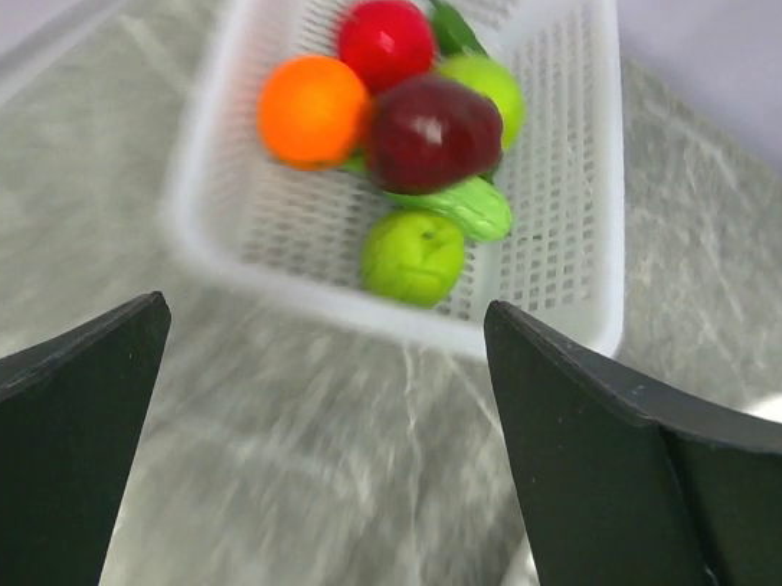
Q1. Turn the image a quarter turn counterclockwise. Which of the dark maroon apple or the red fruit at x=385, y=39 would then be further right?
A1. the dark maroon apple

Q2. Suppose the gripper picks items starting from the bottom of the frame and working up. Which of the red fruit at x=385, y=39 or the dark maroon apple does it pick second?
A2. the red fruit

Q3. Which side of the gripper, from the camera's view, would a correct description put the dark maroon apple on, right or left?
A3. right

